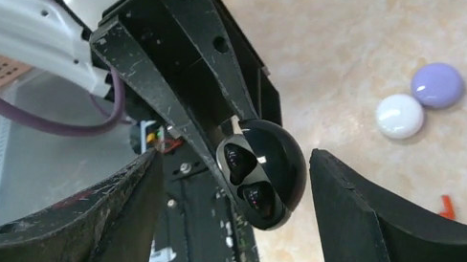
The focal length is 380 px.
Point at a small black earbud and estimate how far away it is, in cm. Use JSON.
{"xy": [260, 160], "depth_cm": 16.2}
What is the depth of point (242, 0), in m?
0.604
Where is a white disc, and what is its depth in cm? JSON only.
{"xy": [398, 112], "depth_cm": 39.2}
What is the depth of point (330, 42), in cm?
49.2
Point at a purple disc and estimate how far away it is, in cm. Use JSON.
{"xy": [436, 87], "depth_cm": 38.4}
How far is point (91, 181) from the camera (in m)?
0.586
